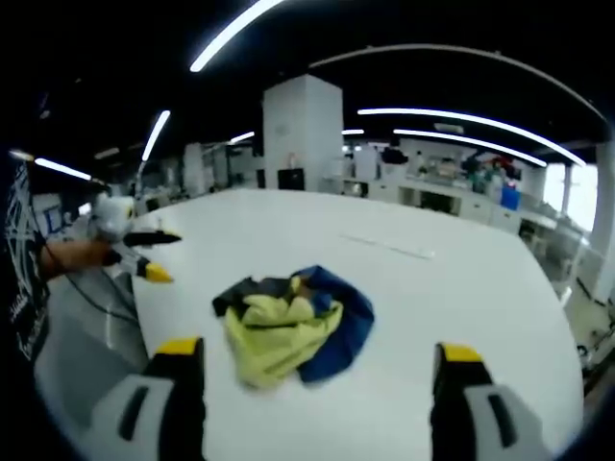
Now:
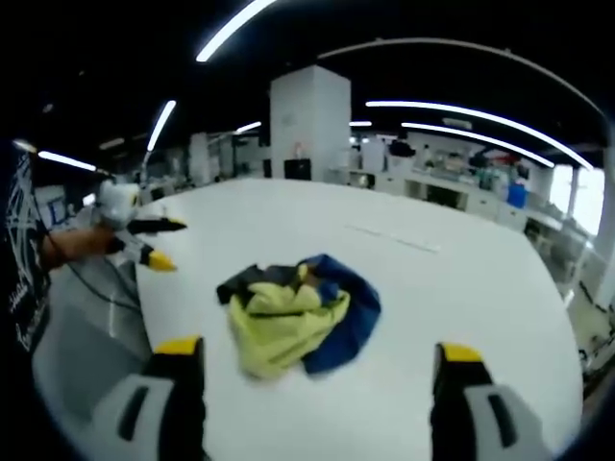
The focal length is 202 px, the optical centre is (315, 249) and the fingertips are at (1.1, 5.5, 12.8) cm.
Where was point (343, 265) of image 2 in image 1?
[336, 276]
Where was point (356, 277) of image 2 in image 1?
[348, 287]
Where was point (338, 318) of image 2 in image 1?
[332, 328]
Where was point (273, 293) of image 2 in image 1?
[267, 305]
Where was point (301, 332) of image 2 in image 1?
[295, 343]
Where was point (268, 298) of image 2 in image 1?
[263, 310]
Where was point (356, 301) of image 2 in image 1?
[350, 311]
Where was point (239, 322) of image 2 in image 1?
[236, 334]
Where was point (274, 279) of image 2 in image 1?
[268, 292]
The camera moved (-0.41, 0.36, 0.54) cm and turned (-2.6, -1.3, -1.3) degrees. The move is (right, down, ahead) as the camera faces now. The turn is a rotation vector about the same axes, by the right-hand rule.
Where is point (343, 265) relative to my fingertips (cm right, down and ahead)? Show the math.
Same point in image 1: (336, 276)
Lens distortion: small
Corrected for the turn = (336, 276) rotated by (2.6, 1.3, 1.3) degrees = (340, 267)
Disparity in x = 340 − 343 = -3 px, too small to triangulate
Estimated depth ≈ 32.4 cm
Right of the camera = (x − centre x) × depth / focal length = (343 − 315) × 32.4 / 202 = 4.5 cm
Down from the camera = (y − centre y) × depth / focal length = (265 − 249) × 32.4 / 202 = 2.6 cm
From the fingertips = (right, down, depth) − fingertips = (4.5, 2.6, 32.4) − (1.1, 5.5, 12.8) = (3.4, -2.9, 19.6) cm
Would the fingertips close on that exact spot? no
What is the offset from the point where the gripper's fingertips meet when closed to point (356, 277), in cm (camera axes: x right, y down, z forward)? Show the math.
Same point in image 1: (348, 287)
Lens distortion: small
Corrected for the turn = (348, 287) rotated by (2.6, 1.3, 1.3) degrees = (352, 278)
Disparity in x = 352 − 356 = -4 px, too small to triangulate
Estimated depth ≈ 29.5 cm
Right of the camera ≈ 6.1 cm
Down from the camera ≈ 4.2 cm
From the fingertips = (right, down, depth) − fingertips = (6.1, 4.2, 29.5) − (1.1, 5.5, 12.8) = (5.0, -1.3, 16.7) cm
Would the fingertips close on that exact spot? no
